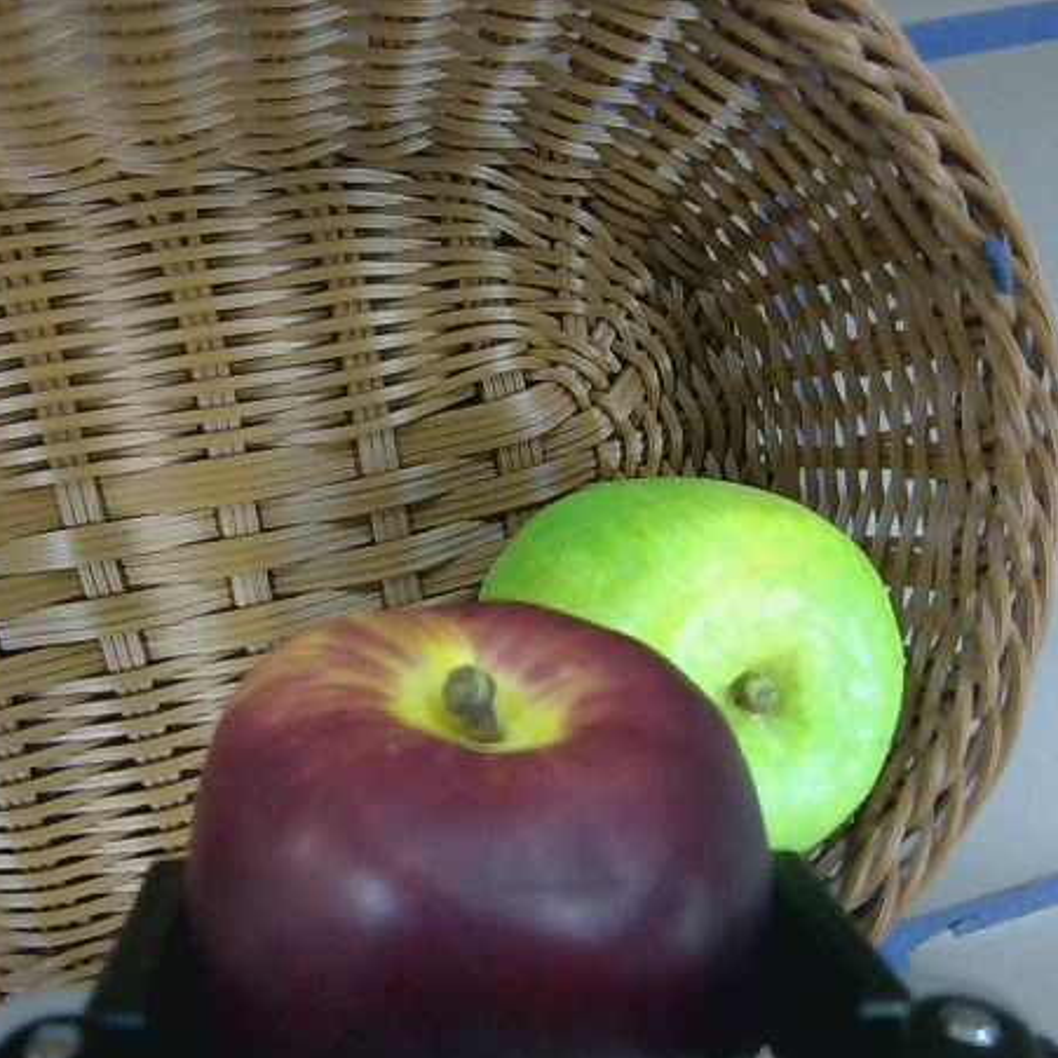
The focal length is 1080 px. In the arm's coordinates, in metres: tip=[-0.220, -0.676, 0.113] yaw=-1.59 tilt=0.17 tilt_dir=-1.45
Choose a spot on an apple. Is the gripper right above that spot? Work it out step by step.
Apple: at (475, 845)
Spot straight below the gripper: (472, 904)
Gap right in the picture ≈ -0.008 m
Gap up in the picture ≈ 0.024 m
Picture right, in the arm's axes = (cos(yaw), sin(yaw)) = (cos(-1.59), sin(-1.59)) = (-0.019, -1.000)
Picture up, in the arm's axes = (-sin(yaw), cos(yaw)) = (1.000, -0.019)
Move = gap right × picture right + gap up × picture up = -0.008 × (-0.019, -1.000) + 0.024 × (1.000, -0.019) = (0.024, 0.008) m
New position = tip + move = (-0.220, -0.676) + (0.024, 0.008) = (-0.196, -0.668) m
Length of the move = √(0.024² + 0.008²) = 0.025 m
Lined up (within 0.02 m)? 0.025 ≥ 0.02, so no
